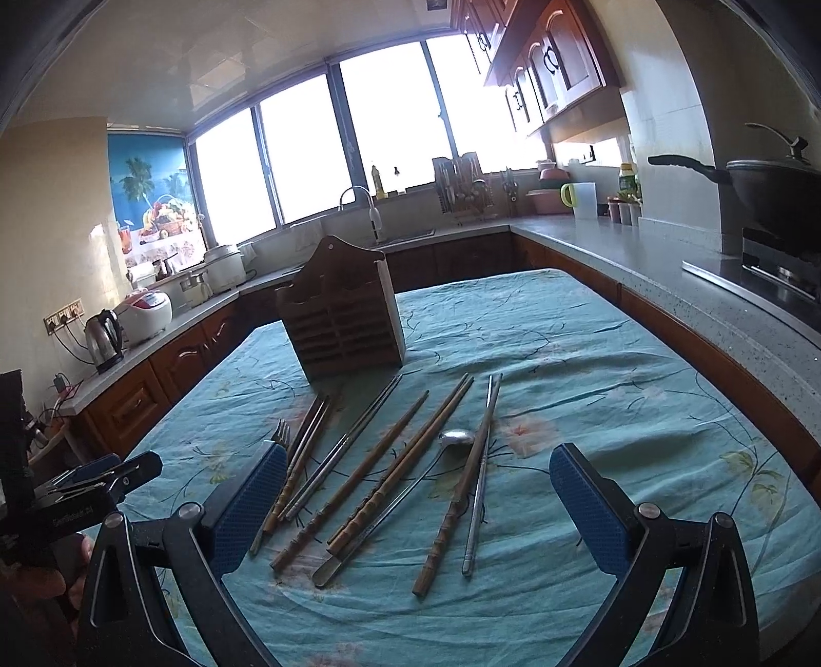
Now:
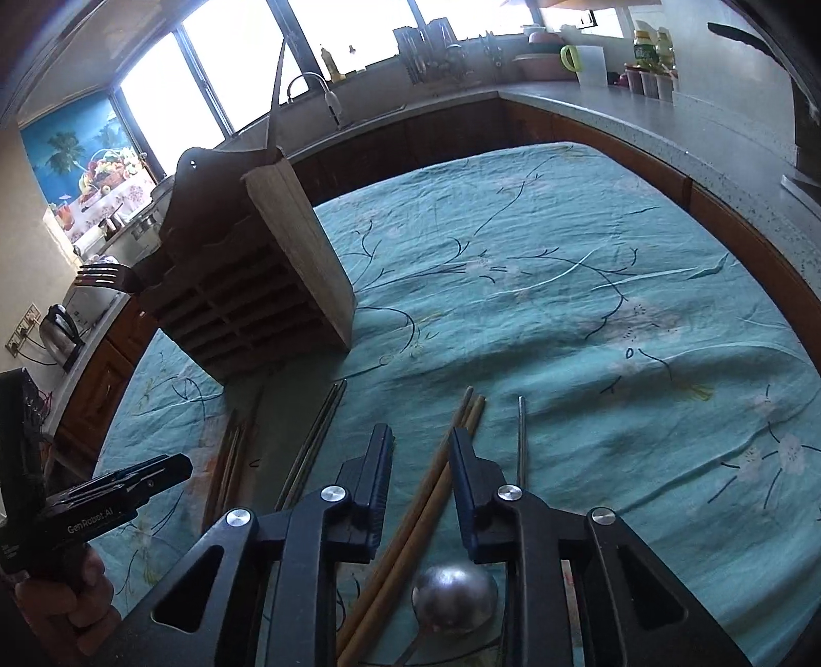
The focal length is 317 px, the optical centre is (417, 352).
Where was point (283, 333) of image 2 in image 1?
[368, 349]
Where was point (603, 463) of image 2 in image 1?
[527, 394]
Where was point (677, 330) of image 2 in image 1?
[577, 351]
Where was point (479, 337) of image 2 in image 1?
[473, 358]
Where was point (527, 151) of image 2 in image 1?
[518, 275]
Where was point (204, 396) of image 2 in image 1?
[293, 386]
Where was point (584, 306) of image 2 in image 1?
[527, 346]
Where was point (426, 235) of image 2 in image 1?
[447, 320]
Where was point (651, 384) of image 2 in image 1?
[556, 369]
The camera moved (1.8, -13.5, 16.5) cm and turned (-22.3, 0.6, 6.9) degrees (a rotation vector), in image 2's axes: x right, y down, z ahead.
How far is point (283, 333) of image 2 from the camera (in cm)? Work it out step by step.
In image 1: (368, 349)
Lens distortion: too large to triangulate
Depth by eye ~ 20.7 cm
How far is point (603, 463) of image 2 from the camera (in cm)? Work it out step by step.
In image 1: (527, 394)
Lens distortion: too large to triangulate
Depth by eye ~ 11.9 cm
